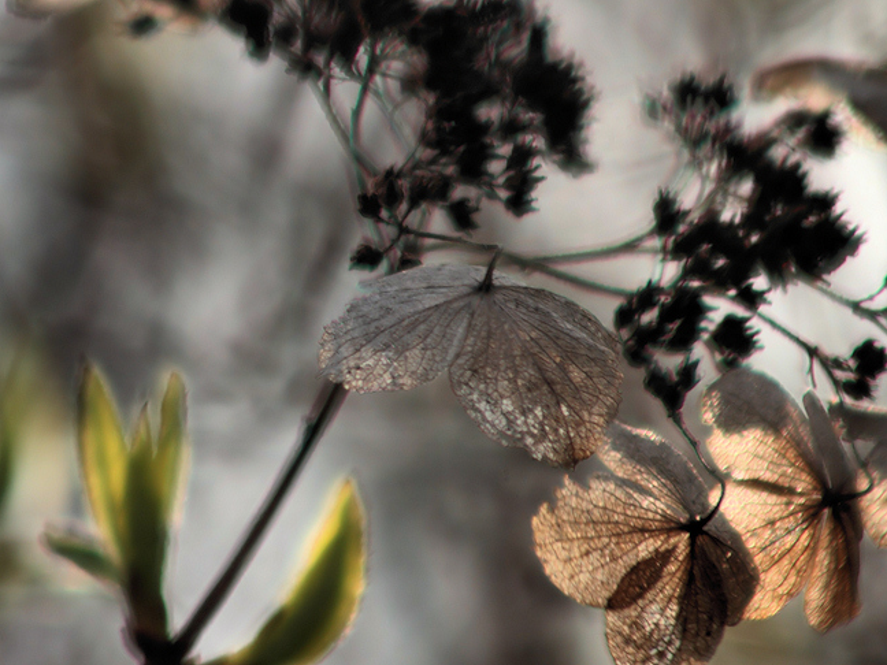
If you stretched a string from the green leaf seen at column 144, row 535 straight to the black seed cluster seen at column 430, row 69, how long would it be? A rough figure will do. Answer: My estimate is 6 cm.
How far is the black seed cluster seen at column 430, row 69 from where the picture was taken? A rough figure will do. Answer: I'd estimate 13 cm.
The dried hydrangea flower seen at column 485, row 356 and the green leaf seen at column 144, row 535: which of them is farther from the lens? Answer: The green leaf, I'd say.
